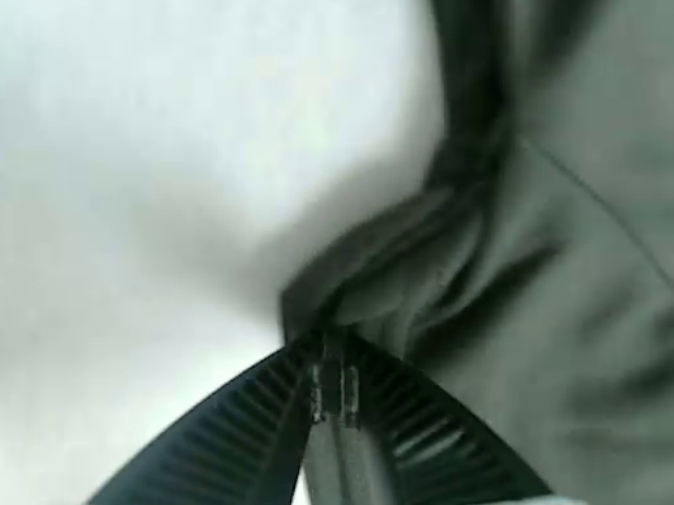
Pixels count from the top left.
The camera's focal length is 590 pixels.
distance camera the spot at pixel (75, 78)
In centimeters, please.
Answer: 11.1 cm
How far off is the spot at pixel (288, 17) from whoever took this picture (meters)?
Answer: 0.110 m
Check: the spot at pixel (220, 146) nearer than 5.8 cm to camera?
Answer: Nope
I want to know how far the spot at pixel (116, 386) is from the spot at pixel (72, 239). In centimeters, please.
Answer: 3.3 cm
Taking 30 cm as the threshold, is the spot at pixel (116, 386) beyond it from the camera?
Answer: Nope
